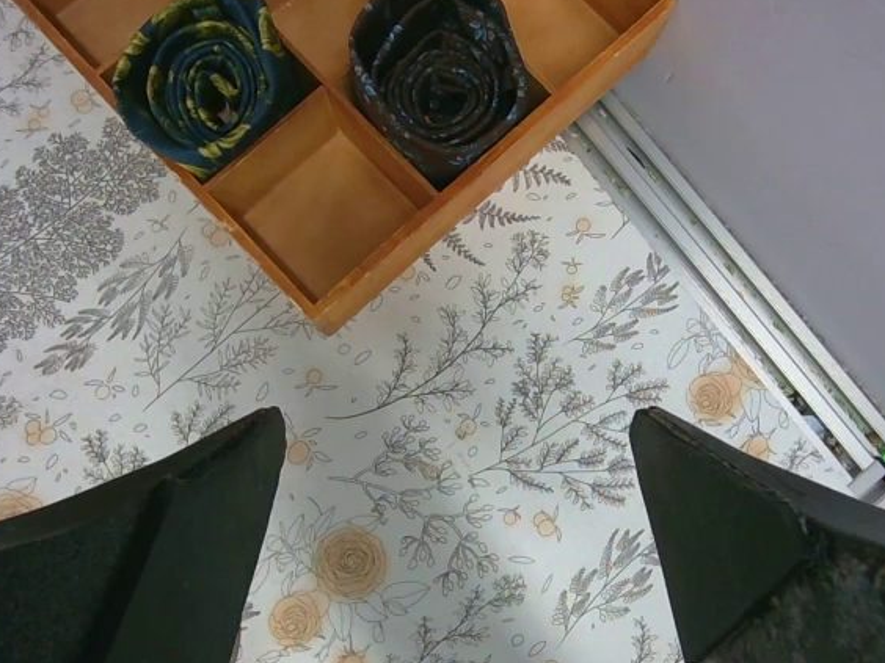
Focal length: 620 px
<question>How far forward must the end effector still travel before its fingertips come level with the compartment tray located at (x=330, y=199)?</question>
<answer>20.8 cm</answer>
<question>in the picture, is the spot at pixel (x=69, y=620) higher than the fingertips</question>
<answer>no</answer>
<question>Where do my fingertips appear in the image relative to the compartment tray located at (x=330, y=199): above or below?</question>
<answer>below</answer>
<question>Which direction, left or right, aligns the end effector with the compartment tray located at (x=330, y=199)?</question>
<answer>left</answer>
